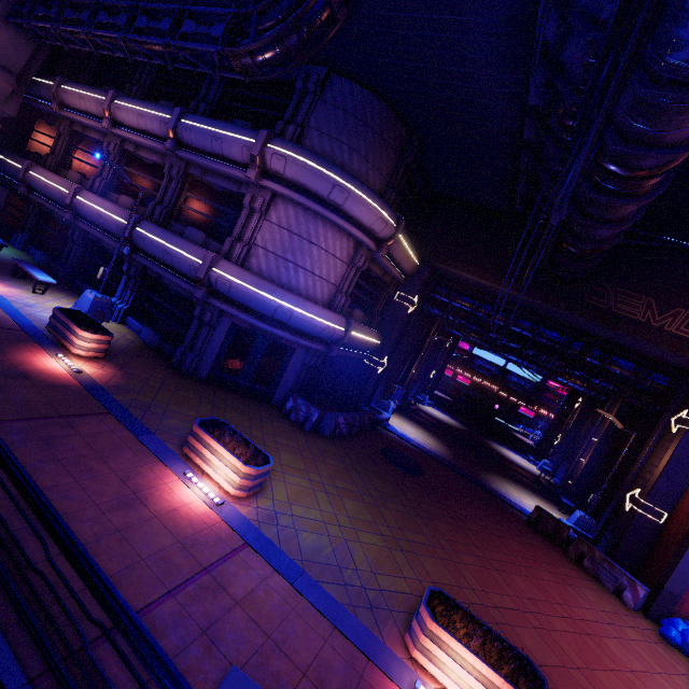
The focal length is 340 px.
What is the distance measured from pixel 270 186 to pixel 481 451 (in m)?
22.7

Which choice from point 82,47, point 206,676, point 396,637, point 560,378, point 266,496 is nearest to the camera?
point 206,676

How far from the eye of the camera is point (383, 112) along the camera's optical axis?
500 inches

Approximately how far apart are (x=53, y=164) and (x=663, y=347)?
1217 inches

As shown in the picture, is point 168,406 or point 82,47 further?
point 82,47

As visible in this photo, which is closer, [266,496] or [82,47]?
[266,496]

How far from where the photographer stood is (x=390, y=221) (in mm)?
13531

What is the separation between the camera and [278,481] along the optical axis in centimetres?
934

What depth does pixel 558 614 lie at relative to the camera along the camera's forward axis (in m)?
9.56

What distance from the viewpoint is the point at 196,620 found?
4980 mm

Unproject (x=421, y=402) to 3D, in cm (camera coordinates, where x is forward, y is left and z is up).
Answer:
(3353, -749, -561)

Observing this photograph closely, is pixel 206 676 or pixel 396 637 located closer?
pixel 206 676

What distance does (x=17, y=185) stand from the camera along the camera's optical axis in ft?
63.0

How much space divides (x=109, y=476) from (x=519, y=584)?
1125cm

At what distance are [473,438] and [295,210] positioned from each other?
80.3 feet

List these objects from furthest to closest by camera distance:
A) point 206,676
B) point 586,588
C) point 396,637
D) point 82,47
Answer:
point 82,47, point 586,588, point 396,637, point 206,676

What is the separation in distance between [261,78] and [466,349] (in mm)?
46875

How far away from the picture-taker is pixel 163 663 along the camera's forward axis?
321cm

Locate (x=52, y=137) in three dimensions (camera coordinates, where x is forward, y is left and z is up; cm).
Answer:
(1995, 1693, 1200)

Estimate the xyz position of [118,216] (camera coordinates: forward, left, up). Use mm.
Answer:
(14805, 9692, 5482)

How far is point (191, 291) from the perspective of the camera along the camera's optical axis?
43.1 ft

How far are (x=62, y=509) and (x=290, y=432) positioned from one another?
7.66 metres

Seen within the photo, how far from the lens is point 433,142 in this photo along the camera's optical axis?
46.3ft
